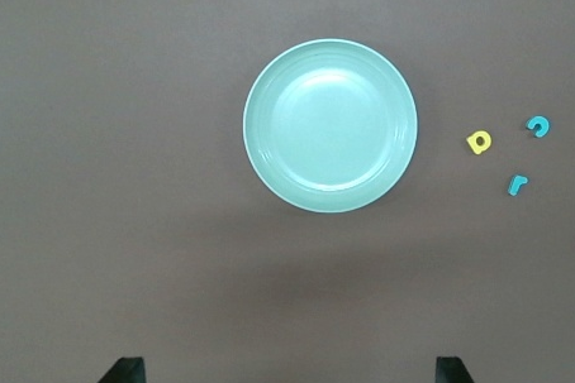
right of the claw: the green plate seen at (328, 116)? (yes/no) Yes.
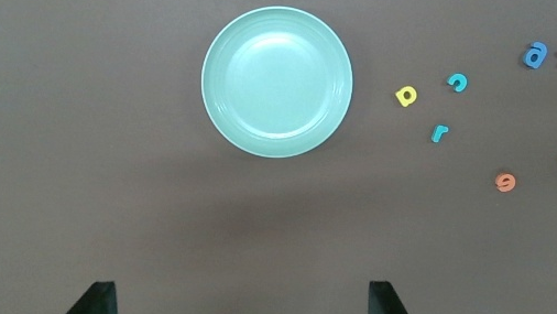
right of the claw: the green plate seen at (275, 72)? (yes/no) Yes.
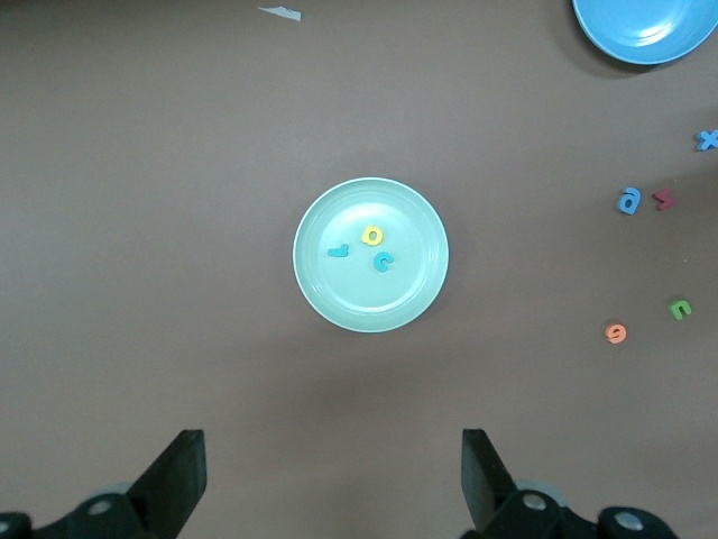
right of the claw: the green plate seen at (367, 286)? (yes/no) Yes.
